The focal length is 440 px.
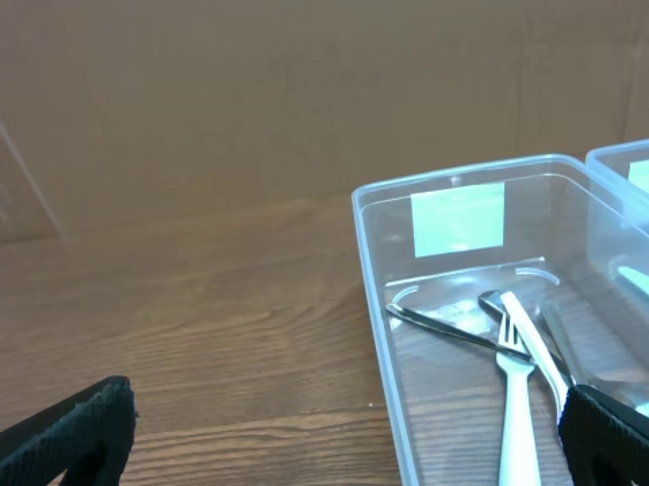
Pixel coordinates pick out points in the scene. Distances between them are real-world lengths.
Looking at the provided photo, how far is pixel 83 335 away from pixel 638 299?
47.8 cm

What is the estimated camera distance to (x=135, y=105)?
56.9cm

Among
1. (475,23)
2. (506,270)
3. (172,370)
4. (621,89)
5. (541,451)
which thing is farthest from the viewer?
(621,89)

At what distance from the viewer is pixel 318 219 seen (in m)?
0.559

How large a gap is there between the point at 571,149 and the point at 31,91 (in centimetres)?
70.7

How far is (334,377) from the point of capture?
324 millimetres

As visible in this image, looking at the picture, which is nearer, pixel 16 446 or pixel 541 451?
pixel 16 446

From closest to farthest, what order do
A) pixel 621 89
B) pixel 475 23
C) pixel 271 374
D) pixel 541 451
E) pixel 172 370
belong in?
pixel 541 451
pixel 271 374
pixel 172 370
pixel 475 23
pixel 621 89

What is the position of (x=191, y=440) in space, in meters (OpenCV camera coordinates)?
(-0.089, 0.133, 0.299)

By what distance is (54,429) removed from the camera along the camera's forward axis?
7.3 centimetres

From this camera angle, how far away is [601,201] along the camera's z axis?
0.308m

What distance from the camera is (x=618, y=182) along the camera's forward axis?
0.293m

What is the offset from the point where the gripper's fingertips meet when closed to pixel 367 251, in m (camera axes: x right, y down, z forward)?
(0.024, -0.028, 0.194)

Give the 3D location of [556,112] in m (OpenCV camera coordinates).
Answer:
(0.306, -0.172, 0.559)

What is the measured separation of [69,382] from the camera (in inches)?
14.71

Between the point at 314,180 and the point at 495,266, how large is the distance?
295 millimetres

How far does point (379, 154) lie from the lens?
0.592 m

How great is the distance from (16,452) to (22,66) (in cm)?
63.4

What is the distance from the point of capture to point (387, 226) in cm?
37.7

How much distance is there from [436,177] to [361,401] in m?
0.188

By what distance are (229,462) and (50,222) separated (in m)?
0.532

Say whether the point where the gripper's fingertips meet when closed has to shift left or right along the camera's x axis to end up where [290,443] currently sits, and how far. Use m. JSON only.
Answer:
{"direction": "left", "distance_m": 0.026}

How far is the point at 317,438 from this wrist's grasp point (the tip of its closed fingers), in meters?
0.208

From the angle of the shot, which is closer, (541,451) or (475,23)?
(541,451)

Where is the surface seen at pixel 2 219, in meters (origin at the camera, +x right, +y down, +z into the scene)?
(-0.464, -0.034, 0.656)

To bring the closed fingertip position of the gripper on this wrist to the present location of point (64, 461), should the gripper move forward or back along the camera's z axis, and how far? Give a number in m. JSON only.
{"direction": "back", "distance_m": 0.020}

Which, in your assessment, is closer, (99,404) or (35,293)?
(99,404)
